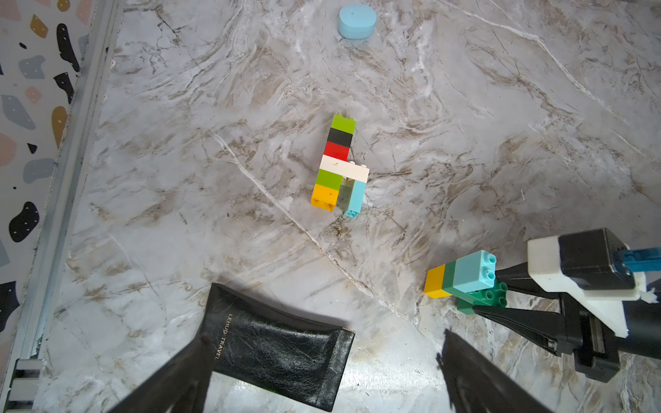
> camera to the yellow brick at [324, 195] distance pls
29.6 cm
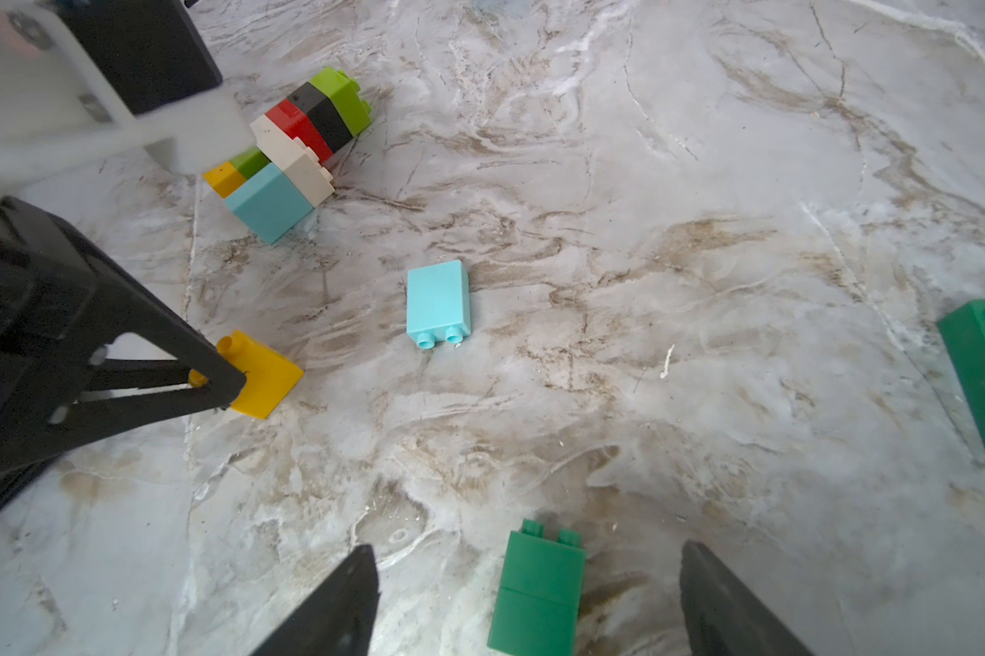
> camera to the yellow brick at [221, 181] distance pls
25.2 cm
